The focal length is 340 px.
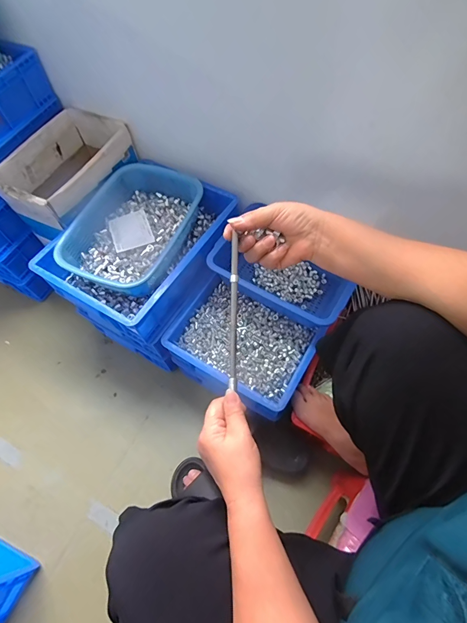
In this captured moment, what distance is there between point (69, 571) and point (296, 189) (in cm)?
99.2

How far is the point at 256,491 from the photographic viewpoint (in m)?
0.362

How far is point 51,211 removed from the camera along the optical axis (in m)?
0.760

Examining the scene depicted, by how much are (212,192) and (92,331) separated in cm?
54.0

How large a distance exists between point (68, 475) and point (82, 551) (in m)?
0.168

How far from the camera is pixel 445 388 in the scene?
36.8 centimetres

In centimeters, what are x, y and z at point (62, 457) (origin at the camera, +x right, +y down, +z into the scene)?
(-42.9, 36.6, 85.7)

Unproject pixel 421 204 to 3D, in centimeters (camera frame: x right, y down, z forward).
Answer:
(35.5, -20.2, 64.6)

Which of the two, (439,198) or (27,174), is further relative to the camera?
(27,174)

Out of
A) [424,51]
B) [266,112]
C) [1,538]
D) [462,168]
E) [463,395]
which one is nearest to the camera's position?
[463,395]

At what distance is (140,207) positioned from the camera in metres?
0.854

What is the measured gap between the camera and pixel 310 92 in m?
0.603

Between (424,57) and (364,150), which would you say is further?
(364,150)

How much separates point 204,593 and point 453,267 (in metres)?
0.422

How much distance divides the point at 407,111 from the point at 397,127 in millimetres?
33

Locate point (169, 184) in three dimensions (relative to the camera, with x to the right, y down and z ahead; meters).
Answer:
(-0.161, -0.320, 0.863)

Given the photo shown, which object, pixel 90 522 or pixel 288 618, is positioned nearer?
pixel 288 618

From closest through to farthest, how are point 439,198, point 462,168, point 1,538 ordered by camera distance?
point 462,168
point 439,198
point 1,538

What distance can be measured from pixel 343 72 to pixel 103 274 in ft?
1.986

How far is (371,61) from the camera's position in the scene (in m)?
0.500

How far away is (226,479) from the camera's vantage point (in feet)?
1.204

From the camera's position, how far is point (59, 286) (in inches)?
28.62

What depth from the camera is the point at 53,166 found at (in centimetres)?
91.0
